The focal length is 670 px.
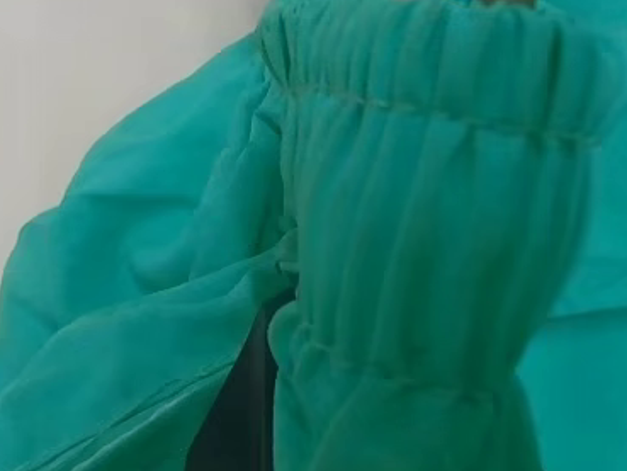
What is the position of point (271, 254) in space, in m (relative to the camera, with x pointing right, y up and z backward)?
(-0.007, -0.003, -0.109)

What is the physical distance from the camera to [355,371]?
6.0 cm

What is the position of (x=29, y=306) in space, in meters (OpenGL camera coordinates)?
(-0.051, -0.013, -0.117)

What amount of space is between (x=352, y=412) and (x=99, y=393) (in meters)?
0.048

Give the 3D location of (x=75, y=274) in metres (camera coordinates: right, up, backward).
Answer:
(-0.042, -0.007, -0.117)

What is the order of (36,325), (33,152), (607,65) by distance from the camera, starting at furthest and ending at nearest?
(33,152) > (36,325) > (607,65)

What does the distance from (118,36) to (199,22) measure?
2.9 cm

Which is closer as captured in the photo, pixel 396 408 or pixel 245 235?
pixel 396 408

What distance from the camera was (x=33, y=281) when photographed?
11.9 cm

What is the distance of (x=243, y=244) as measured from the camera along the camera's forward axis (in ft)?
0.371

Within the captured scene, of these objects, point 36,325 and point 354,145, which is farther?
point 36,325

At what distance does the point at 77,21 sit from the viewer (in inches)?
9.30

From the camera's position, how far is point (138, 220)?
0.123 metres

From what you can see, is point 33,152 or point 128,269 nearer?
point 128,269

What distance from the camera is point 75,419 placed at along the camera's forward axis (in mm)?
92

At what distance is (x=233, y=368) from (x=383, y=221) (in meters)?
0.023

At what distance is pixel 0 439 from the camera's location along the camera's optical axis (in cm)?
9.3

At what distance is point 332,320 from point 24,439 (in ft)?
0.187

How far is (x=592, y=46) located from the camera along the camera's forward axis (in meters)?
0.055

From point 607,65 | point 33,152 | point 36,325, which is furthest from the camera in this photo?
point 33,152

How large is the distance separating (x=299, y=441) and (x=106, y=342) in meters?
0.047

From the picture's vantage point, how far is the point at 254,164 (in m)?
0.117
